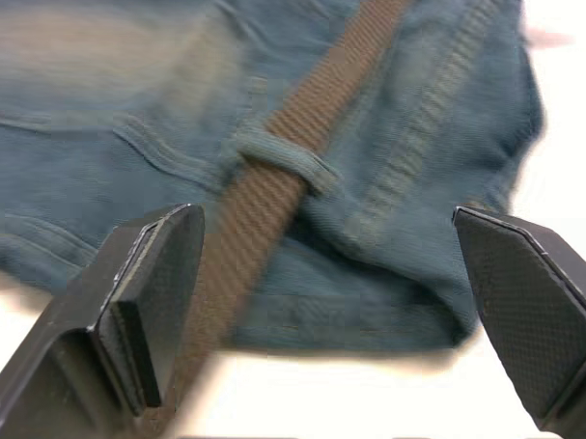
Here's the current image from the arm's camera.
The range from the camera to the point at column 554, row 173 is 0.210 metres.
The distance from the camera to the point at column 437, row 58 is 0.213 metres.
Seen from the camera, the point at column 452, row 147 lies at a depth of 0.190 metres.
